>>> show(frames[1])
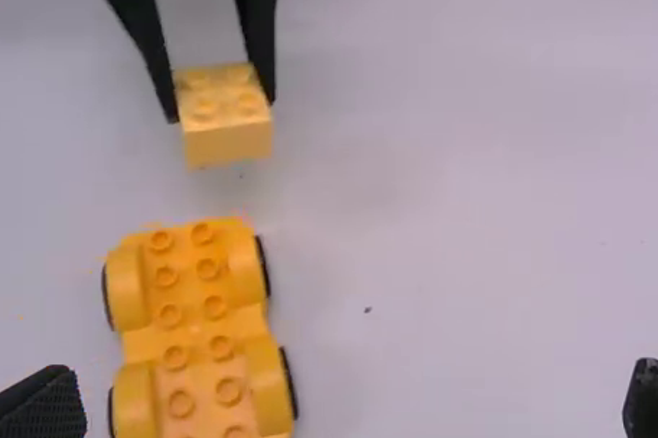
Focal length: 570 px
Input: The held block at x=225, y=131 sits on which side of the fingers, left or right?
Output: Left
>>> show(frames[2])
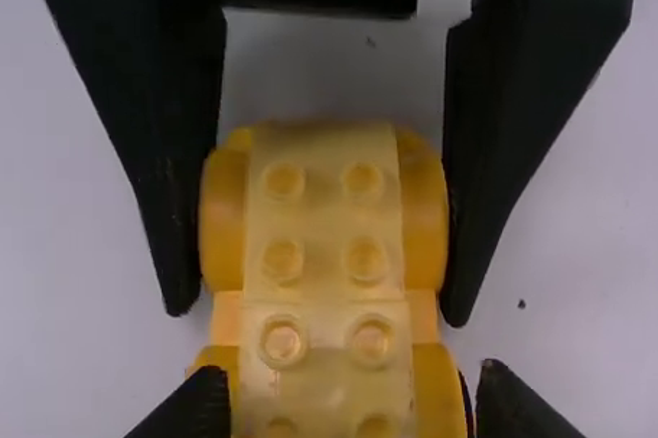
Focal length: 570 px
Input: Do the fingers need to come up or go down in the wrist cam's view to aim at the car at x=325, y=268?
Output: Up
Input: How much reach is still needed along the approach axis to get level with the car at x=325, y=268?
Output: 2.2 centimetres
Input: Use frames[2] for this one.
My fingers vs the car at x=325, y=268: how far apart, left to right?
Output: Left 0.5 centimetres
